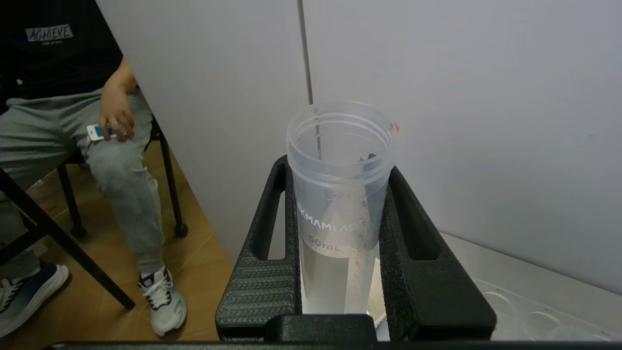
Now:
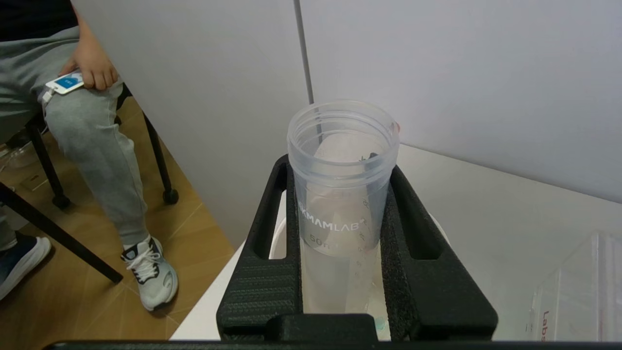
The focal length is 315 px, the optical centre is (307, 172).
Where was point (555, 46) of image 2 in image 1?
[460, 165]
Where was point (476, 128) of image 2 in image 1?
[426, 203]
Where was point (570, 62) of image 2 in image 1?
[470, 174]
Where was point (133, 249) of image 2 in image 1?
[150, 277]
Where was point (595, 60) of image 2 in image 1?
[481, 175]
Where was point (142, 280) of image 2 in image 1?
[155, 306]
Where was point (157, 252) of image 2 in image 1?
[170, 281]
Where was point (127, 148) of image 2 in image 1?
[153, 188]
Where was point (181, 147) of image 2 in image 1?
[207, 192]
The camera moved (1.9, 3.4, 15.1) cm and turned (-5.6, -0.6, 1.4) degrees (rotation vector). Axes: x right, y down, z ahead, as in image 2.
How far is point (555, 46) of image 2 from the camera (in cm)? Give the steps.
Same point in image 1: (460, 165)
Lens distortion: small
Corrected for the turn = (460, 165) rotated by (5.6, 0.6, -1.4) degrees = (465, 130)
Disparity in x = 465 - 555 = -90 px
Pixels from centre = 465 - 307 = 158 px
Depth = (focal length * move right - pixels from centre * move ahead) / disparity = (315 * 1.9 - 158 * 15.1) / (-90) = (598.5 - 2385.8) / (-90) = -1787.3 / (-90) = 19.9 cm
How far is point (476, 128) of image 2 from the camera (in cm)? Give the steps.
Same point in image 1: (426, 203)
Lens distortion: small
Corrected for the turn = (426, 203) rotated by (5.6, 0.6, -1.4) degrees = (430, 169)
Disparity in x = 430 - 476 = -46 px
Pixels from centre = 430 - 307 = 123 px
Depth = (focal length * move right - pixels from centre * move ahead) / disparity = (315 * 1.9 - 123 * 15.1) / (-46) = (598.5 - 1857.3) / (-46) = -1258.8 / (-46) = 27.4 cm
